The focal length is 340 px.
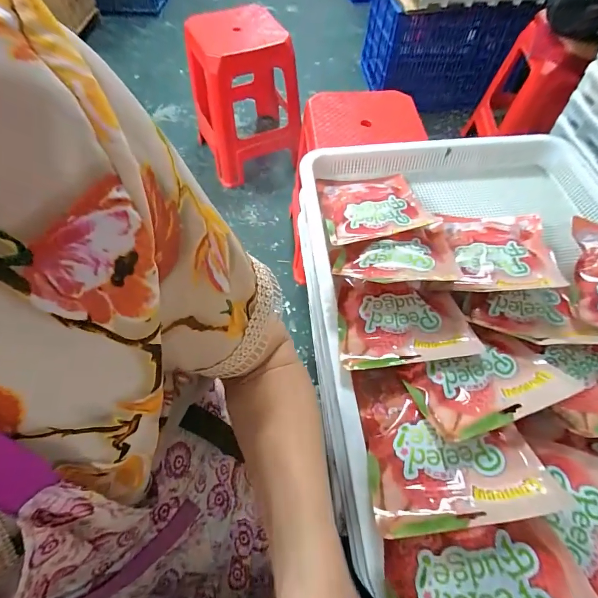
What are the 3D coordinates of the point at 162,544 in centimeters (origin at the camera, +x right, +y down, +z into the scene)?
(-12.1, 21.8, 30.6)

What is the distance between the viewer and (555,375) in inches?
14.05

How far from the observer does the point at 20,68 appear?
0.089m

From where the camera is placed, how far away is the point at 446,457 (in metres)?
0.323

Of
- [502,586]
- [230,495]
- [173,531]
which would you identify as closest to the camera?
[502,586]

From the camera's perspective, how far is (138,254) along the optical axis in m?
0.115

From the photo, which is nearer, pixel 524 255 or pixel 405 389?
pixel 405 389

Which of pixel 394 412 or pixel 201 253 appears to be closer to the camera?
pixel 201 253

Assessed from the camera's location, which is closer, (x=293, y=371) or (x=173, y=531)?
(x=293, y=371)

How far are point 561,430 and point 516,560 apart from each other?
0.144m

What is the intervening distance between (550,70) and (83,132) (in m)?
1.564

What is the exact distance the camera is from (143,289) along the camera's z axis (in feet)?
0.400

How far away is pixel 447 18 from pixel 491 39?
0.265 metres

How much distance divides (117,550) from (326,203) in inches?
19.30

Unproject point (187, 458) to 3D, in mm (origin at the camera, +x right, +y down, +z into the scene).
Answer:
(-102, 147, 316)

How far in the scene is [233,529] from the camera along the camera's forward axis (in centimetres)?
35.6

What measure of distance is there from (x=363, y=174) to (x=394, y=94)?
0.499m

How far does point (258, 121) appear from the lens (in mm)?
1787

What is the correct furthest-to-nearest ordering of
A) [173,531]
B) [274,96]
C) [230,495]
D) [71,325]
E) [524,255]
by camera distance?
[274,96]
[524,255]
[230,495]
[173,531]
[71,325]

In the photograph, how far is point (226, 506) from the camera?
349 mm

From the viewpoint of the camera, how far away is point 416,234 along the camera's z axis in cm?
47.1

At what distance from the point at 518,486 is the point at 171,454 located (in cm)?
30.3

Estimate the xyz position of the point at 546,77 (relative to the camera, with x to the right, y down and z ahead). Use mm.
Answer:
(850, -759, 1182)
